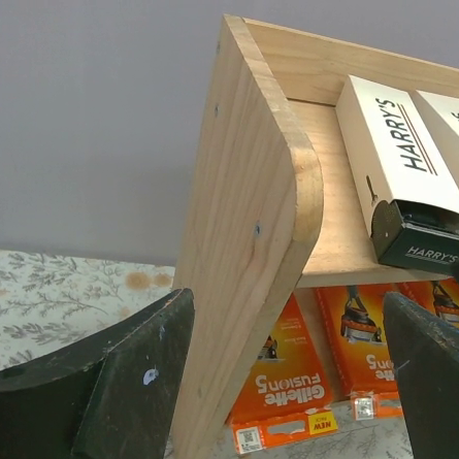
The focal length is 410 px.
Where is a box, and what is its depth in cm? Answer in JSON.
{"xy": [417, 216], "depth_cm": 24.2}
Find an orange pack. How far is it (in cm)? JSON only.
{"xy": [286, 396], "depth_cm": 36.7}
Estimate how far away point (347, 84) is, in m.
0.335
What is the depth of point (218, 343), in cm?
31.0
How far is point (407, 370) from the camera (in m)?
0.118
